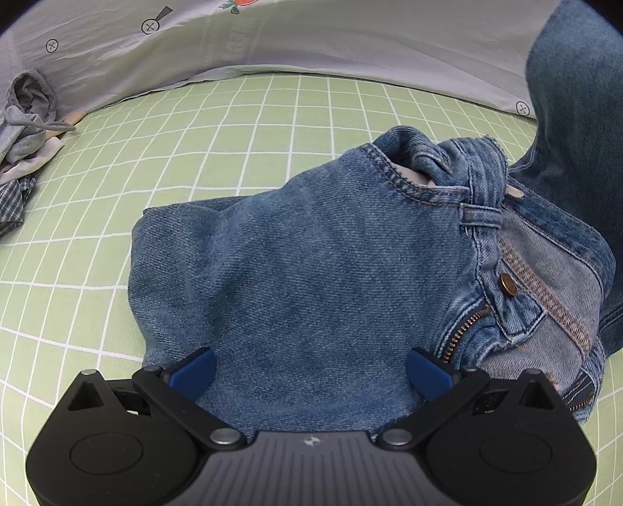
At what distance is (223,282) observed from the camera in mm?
129

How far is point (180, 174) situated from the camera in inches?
8.76

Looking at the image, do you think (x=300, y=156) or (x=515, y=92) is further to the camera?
(x=515, y=92)

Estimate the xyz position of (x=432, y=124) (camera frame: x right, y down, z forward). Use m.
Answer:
(0.142, -0.183, 0.282)

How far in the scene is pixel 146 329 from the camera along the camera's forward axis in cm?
12.9

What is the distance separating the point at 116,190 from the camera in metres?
0.215

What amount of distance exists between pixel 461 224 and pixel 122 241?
0.229 m

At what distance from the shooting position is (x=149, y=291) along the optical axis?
0.438 feet

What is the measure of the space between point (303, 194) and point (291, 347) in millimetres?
73

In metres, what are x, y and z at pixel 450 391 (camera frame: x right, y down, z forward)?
(0.042, 0.034, 0.076)

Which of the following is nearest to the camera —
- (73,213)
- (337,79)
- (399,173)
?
(399,173)

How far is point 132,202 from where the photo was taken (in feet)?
0.679

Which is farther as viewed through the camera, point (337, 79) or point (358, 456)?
point (337, 79)

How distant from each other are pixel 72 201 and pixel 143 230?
0.178 m

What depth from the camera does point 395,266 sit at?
0.421ft

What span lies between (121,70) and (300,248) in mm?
430

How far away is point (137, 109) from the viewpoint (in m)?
0.290

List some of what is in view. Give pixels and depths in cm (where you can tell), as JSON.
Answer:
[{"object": "plaid cloth", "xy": [16, 199]}, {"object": "green checked sheet", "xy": [234, 129], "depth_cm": 25.6}, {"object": "grey hooded garment", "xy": [27, 113]}, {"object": "white quilt", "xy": [312, 39], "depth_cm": 29.5}]
